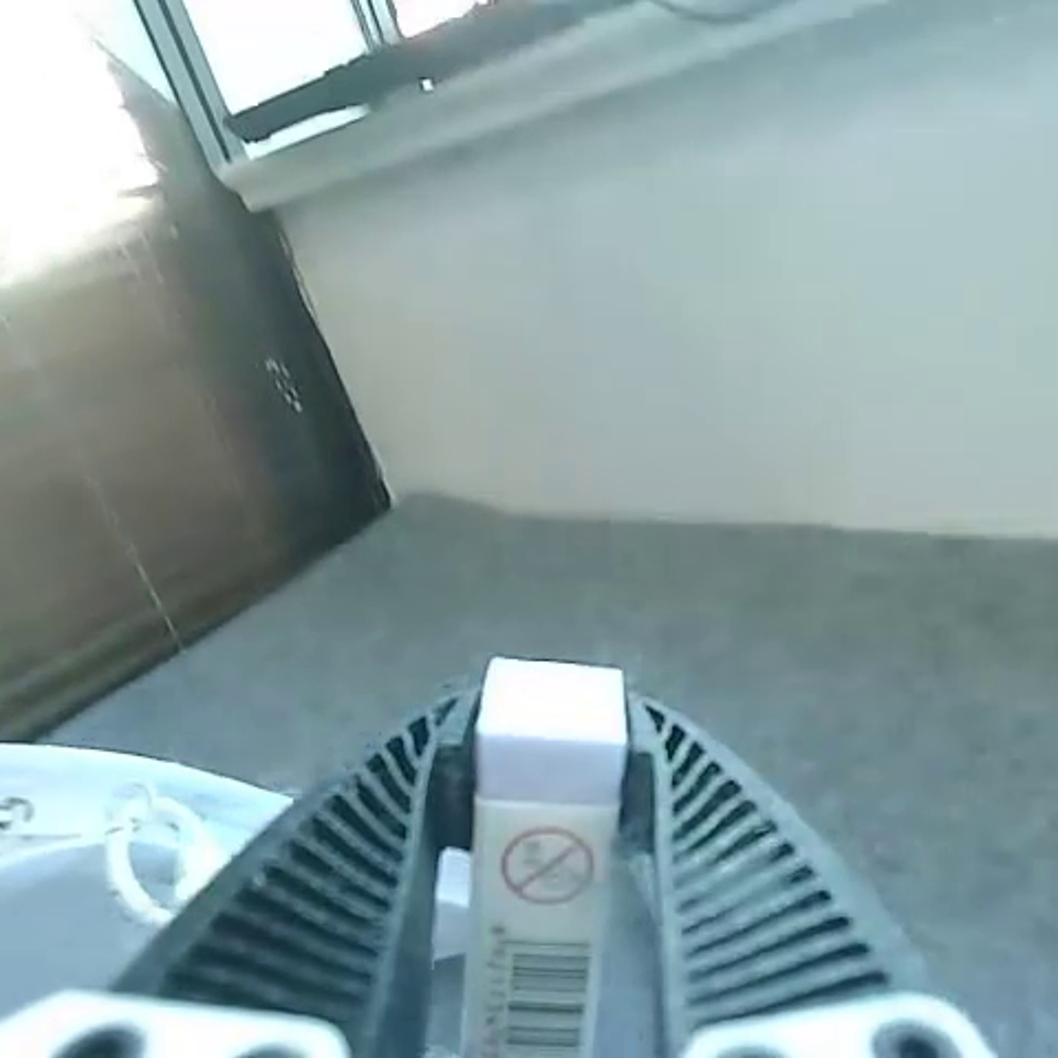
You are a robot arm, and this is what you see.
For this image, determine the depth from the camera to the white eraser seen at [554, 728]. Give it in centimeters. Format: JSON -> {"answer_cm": 11.4}
